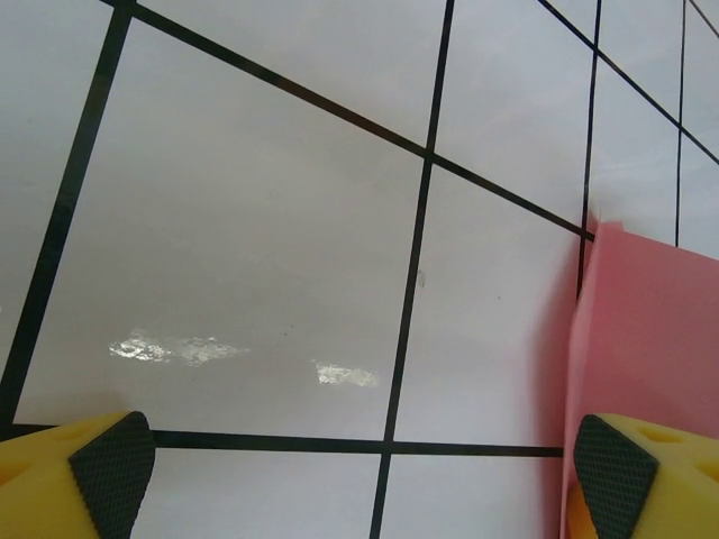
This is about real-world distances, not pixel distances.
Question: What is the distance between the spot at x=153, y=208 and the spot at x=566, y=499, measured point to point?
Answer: 20cm

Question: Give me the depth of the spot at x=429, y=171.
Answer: 16cm

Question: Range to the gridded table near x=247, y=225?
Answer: 12cm

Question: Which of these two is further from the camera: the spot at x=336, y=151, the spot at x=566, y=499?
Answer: The spot at x=566, y=499

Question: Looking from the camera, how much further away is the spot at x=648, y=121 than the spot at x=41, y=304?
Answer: 16cm

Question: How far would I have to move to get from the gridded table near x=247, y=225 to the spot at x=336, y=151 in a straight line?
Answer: 4cm

